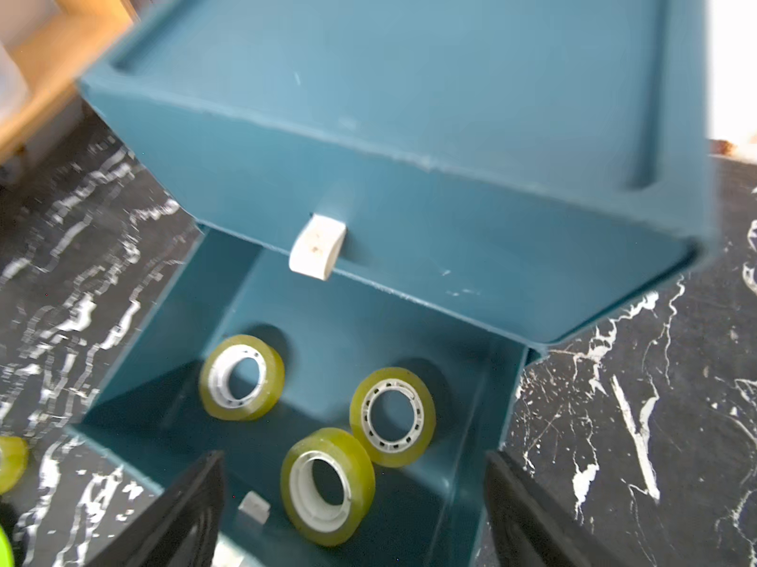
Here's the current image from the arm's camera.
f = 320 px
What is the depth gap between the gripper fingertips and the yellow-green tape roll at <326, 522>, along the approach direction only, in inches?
1.3 inches.

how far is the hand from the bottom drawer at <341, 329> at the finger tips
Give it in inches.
4.9 inches.

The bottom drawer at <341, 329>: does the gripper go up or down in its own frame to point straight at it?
Down.

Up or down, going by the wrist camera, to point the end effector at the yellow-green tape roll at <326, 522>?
Down.

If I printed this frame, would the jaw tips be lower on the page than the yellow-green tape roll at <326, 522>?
No.

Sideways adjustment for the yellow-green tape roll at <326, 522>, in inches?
0.6 inches left.

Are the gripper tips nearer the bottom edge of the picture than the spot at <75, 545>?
No.

